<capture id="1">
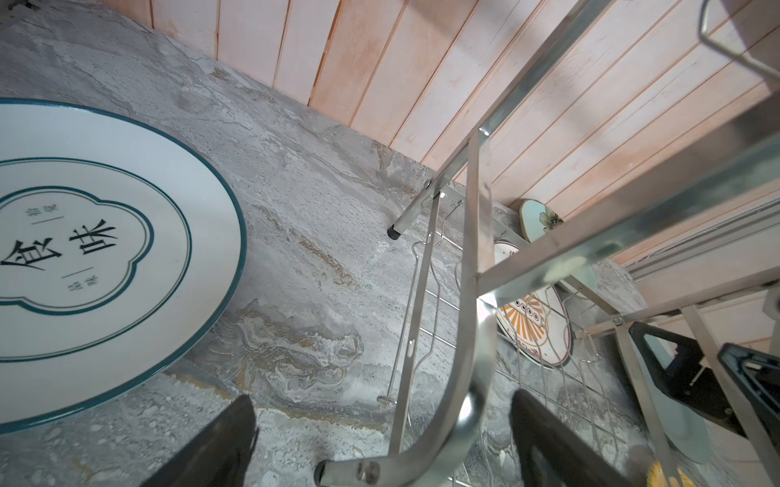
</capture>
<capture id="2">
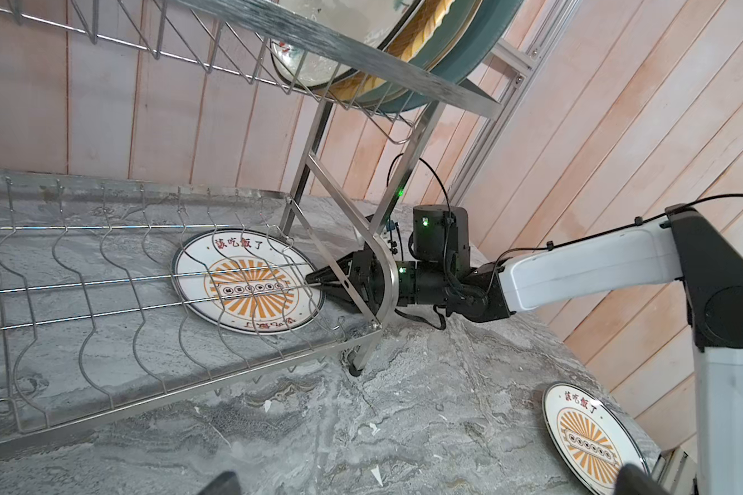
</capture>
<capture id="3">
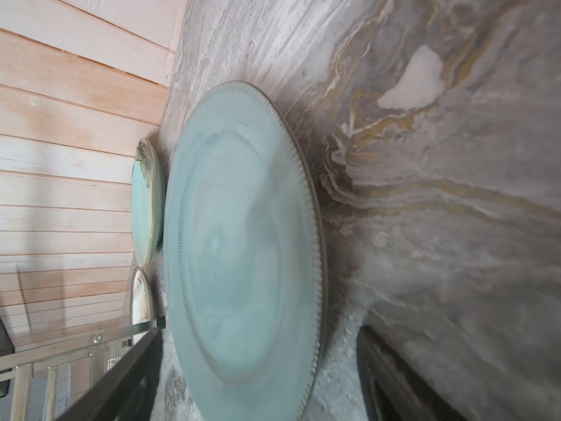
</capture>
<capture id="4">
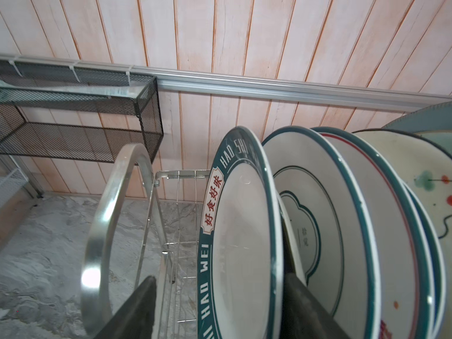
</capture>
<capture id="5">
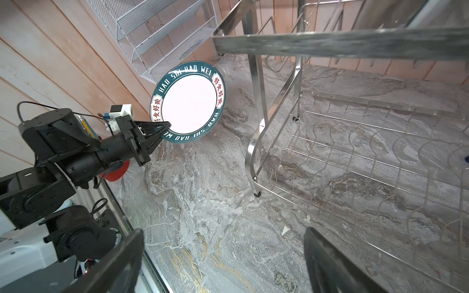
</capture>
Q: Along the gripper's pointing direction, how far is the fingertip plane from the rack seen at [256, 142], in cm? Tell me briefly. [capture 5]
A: 18.5 centimeters in the pointing direction.
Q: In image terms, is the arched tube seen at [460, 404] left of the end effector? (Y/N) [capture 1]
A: N.
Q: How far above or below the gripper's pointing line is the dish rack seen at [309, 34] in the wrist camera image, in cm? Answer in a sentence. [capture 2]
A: You need 10.2 centimeters up.
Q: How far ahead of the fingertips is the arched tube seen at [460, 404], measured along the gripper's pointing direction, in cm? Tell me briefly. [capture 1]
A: Approx. 0.5 centimeters.
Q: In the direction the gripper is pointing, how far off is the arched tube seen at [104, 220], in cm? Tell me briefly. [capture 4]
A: 4.5 centimeters from the fingertips.
